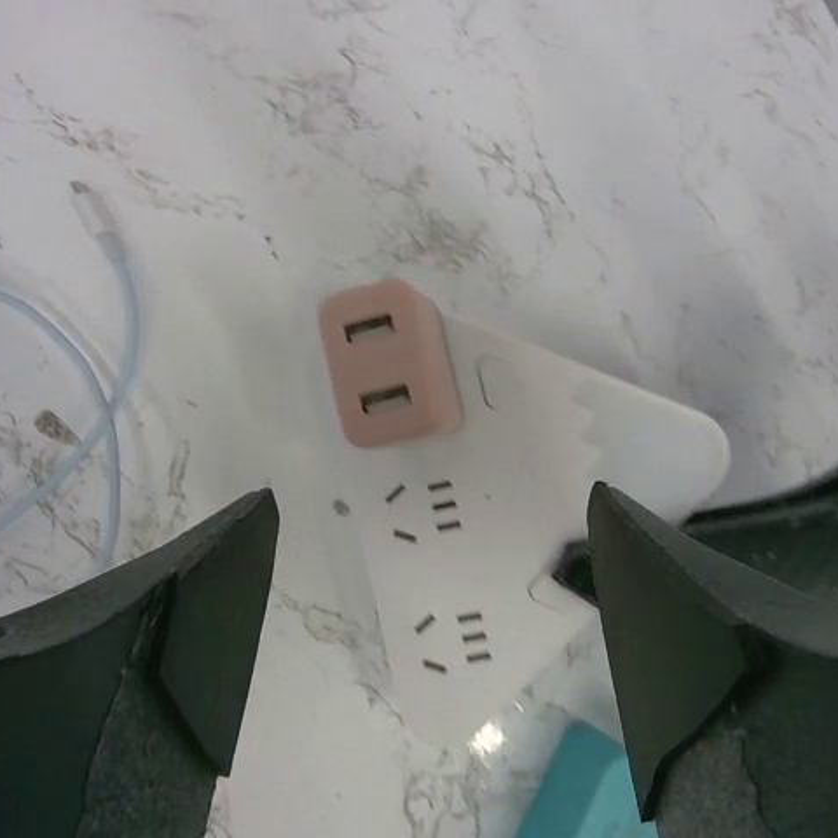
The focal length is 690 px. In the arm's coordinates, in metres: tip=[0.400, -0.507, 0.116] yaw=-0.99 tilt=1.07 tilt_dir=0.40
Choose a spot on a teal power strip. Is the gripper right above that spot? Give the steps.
Teal power strip: at (585, 798)
Going straight down, the gripper lands at: (365, 516)
Gap right in the picture ≈ 0.079 m
Gap up in the picture ≈ -0.095 m
Picture right, in the arm's axes = (cos(yaw), sin(yaw)) = (cos(-0.99), sin(-0.99)) = (0.549, -0.836)
Picture up, in the arm's axes = (-sin(yaw), cos(yaw)) = (0.836, 0.549)
Move = gap right × picture right + gap up × picture up = 0.079 × (0.549, -0.836) + (-0.095) × (0.836, 0.549) = (-0.036, -0.118) m
New position = tip + move = (0.400, -0.507) + (-0.036, -0.118) = (0.364, -0.625) m
Length of the move = √((-0.036)² + (-0.118)²) = 0.123 m
Lined up (within 0.02 m)? 0.123 ≥ 0.02, so no
